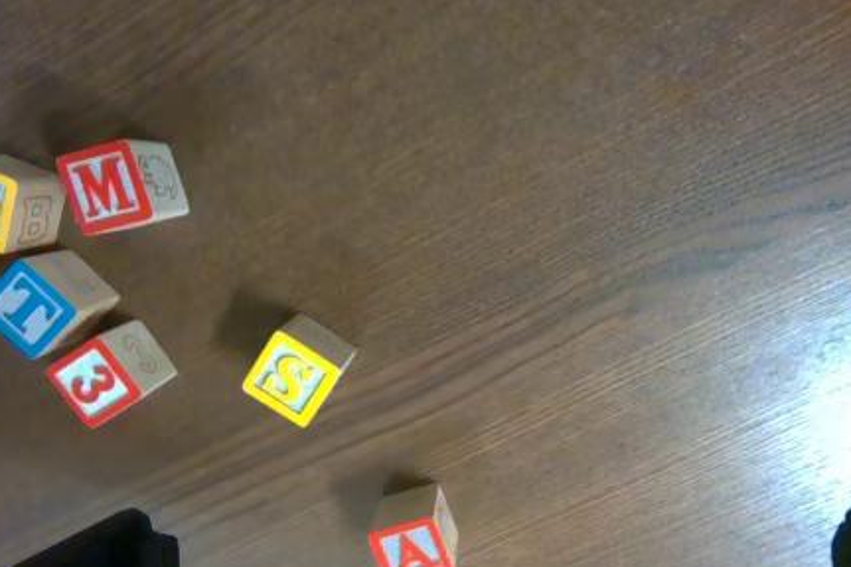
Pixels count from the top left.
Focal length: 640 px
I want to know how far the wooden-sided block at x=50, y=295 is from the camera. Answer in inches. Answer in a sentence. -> In camera coordinates, the wooden-sided block at x=50, y=295 has a depth of 9.9 inches.
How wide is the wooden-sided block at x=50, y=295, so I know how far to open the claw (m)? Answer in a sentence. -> A gripper closing on the wooden-sided block at x=50, y=295 needs an opening of about 0.041 meters.
